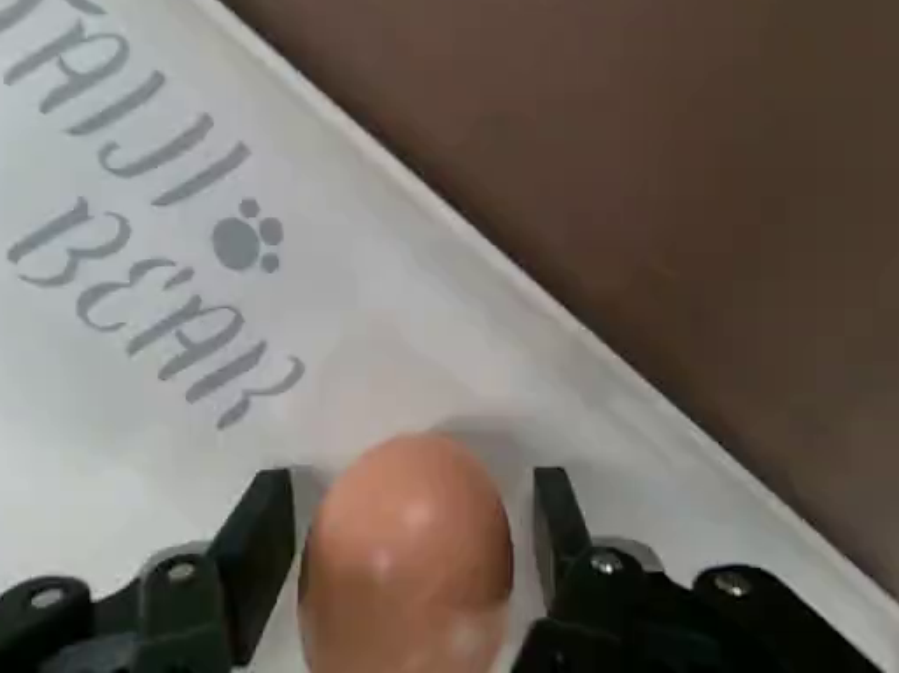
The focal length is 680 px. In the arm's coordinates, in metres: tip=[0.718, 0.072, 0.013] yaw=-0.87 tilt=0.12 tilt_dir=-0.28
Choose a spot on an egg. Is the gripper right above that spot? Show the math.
Egg: pixel (407, 540)
Spot straight below the gripper: (417, 493)
Offset right in the image ≈ -0.004 m
Offset up in the image ≈ 0.003 m
Image right, in the arm's axes = (cos(yaw), sin(yaw)) = (cos(-0.87), sin(-0.87)) = (0.645, -0.764)
Image up, in the arm's axes = (-sin(yaw), cos(yaw)) = (0.764, 0.645)
Move = offset right · image right + offset up · image up = -0.004 · (0.645, -0.764) + 0.003 · (0.764, 0.645) = (0.000, 0.005) m
Target = tip + move = (0.718, 0.072) + (0.000, 0.005) = (0.718, 0.077) m
Distance to move = √(0.000² + 0.005²) = 0.005 m
Lined up (within 0.02 m)? 0.005 < 0.02, so yes
